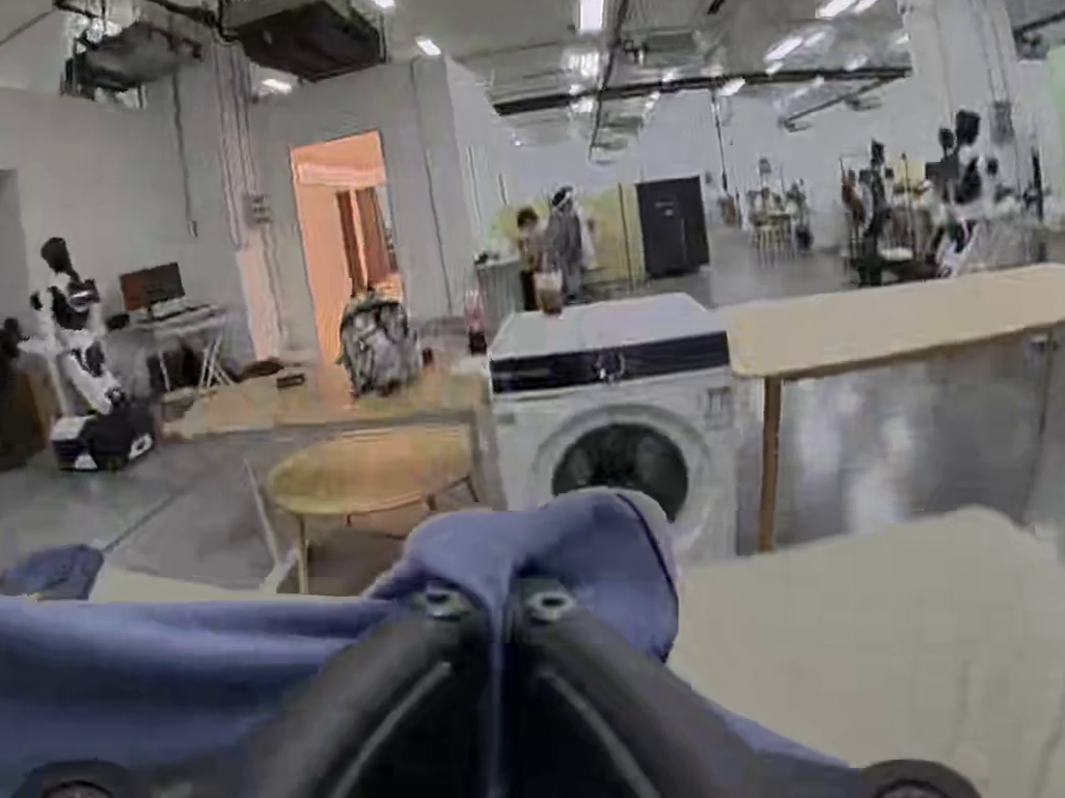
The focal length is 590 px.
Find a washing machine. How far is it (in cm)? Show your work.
Position in the image: (612, 391)
Edges: (496, 448), (736, 421)
Size in pixels = √((736 - 496)² + (448 - 421)²) = 242 px
Actual size ≈ 59.5 cm
Depth = focal length · actual size / size in pixels = 590 · 59.5 / 242 = 145.1 cm
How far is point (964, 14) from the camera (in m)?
4.39
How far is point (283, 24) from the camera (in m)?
4.82
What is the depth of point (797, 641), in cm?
64.6
